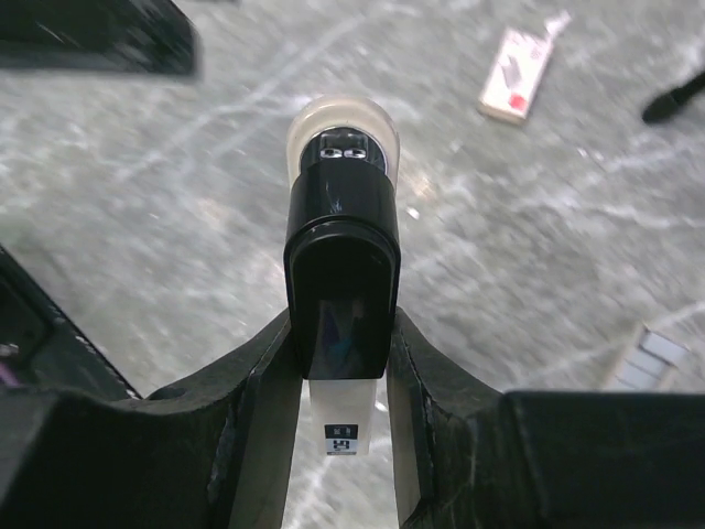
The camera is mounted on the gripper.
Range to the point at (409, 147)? Close to 31.5 cm.
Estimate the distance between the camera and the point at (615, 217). That's 28.9 cm.
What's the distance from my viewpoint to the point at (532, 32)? Somewhere near 30.1 cm.
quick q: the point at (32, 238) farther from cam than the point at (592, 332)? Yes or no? yes
